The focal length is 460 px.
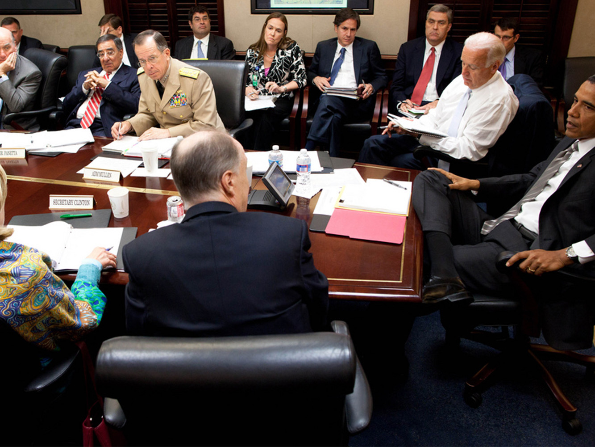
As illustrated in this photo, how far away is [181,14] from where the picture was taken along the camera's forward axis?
475 centimetres

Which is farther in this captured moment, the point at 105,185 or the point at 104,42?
the point at 104,42

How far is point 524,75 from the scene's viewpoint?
9.44 ft

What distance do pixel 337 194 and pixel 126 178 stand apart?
1031 mm

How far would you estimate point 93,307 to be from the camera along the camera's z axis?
4.71 ft

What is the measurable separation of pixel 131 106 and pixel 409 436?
2718mm

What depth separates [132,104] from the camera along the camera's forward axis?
3.22m

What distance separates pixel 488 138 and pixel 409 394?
1.53 m

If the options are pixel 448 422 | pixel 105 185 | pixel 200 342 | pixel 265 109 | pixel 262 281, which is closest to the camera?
pixel 200 342

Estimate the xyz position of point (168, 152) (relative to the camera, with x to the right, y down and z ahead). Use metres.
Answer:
(-0.69, -0.38, 2.50)

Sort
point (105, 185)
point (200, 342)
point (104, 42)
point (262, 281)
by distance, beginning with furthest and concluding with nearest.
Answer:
point (104, 42) → point (105, 185) → point (262, 281) → point (200, 342)

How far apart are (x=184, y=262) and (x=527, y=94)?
2344 mm

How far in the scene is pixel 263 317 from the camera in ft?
3.38

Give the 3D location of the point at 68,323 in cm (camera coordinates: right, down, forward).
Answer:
(-65, 28, 131)

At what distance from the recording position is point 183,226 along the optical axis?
3.51ft

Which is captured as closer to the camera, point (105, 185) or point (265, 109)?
point (105, 185)

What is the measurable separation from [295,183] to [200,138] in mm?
878

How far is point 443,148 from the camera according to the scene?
274 cm

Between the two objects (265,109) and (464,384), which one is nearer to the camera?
(464,384)

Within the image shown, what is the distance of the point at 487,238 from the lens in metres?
1.97

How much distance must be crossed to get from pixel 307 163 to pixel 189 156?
0.89 m

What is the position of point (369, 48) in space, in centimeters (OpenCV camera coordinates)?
(64, -156, 411)

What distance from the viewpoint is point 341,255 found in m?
1.59
